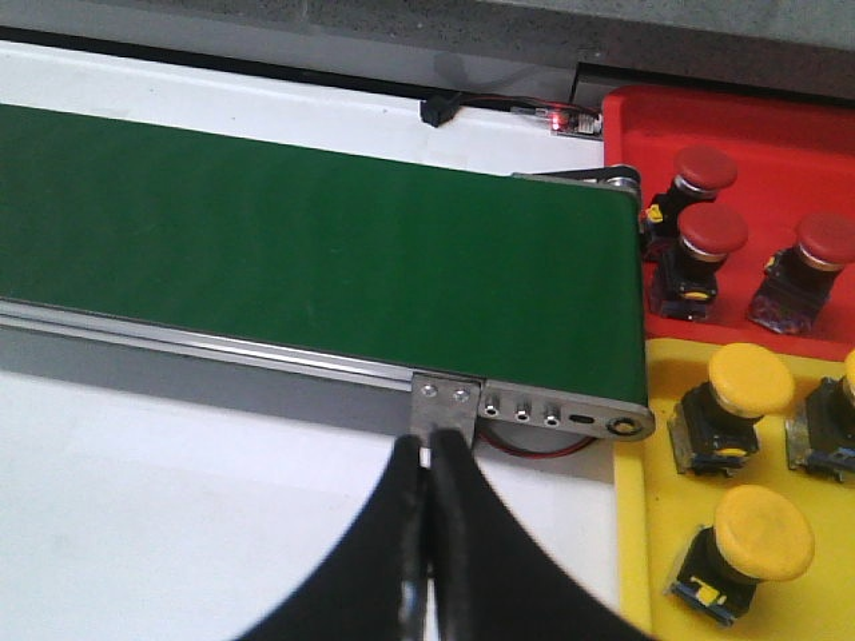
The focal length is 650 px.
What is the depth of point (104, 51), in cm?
59.5
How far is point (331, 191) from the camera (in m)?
0.386
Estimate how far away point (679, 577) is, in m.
0.294
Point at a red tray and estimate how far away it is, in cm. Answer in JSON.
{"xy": [791, 150], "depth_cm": 53.1}
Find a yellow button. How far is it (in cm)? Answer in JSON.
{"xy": [764, 537], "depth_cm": 25.6}
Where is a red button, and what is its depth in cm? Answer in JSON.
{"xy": [708, 167], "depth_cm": 40.1}
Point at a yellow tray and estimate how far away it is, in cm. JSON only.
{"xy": [663, 504], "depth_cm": 34.1}
